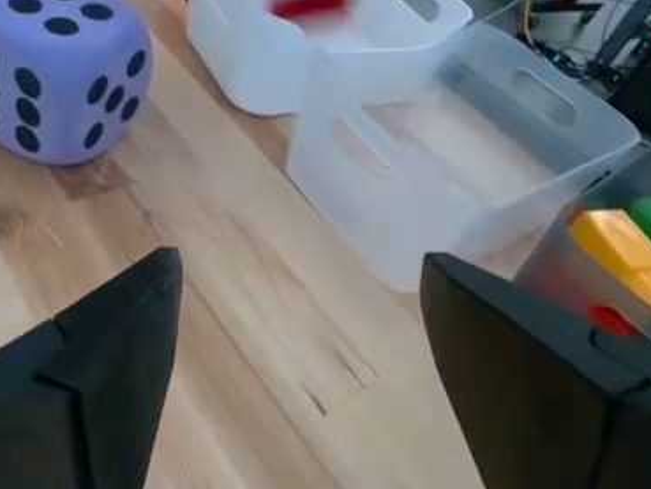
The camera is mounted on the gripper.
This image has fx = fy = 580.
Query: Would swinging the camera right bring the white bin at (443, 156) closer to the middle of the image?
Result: yes
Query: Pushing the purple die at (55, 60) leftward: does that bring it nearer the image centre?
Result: no
